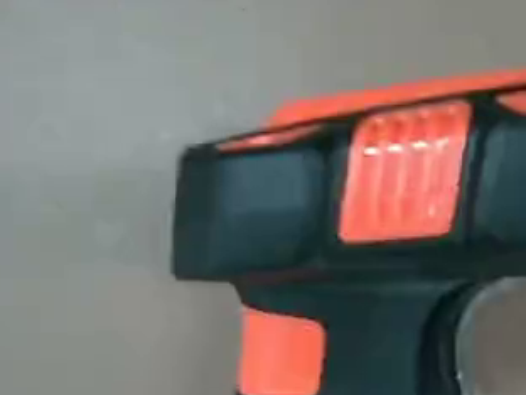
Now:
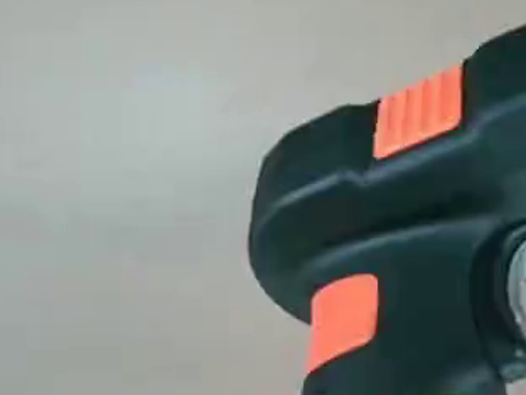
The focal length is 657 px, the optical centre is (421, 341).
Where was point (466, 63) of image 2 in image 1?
moved
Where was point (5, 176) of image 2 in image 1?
out of view
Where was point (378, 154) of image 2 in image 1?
moved
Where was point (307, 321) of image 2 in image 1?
moved
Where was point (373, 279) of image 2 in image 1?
moved
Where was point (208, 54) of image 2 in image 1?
out of view
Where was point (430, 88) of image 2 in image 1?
moved
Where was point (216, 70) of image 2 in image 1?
out of view
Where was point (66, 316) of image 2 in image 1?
out of view
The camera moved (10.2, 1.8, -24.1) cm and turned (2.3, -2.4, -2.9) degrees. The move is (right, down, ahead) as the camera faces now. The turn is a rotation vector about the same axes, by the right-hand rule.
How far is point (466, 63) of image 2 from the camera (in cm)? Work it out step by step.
Match in image 1: it moved, so can't triangulate
Depth ≈ 14.3 cm
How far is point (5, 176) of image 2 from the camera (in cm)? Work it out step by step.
Match in image 1: out of view, so can't triangulate
Depth ≈ 42.7 cm
